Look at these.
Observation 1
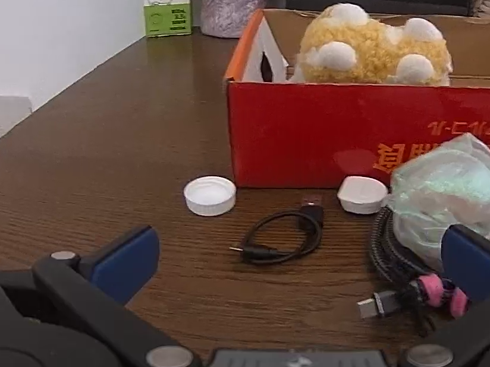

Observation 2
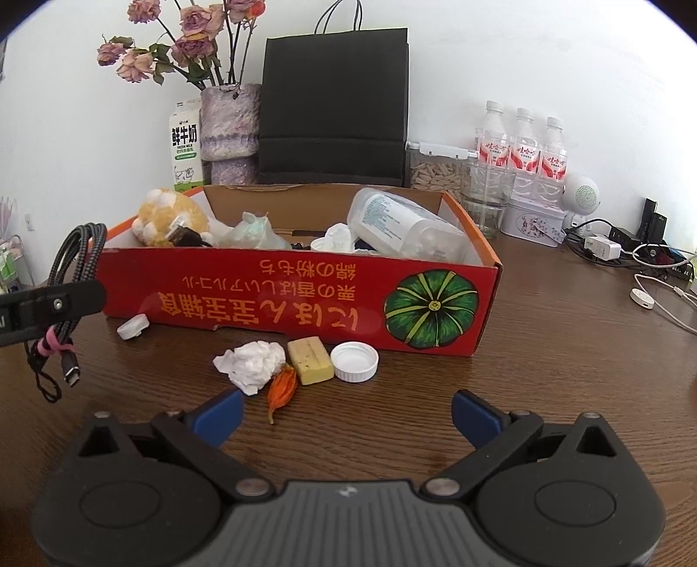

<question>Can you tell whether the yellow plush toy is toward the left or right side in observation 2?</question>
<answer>Left.</answer>
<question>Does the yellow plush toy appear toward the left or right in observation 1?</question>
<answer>Right.</answer>
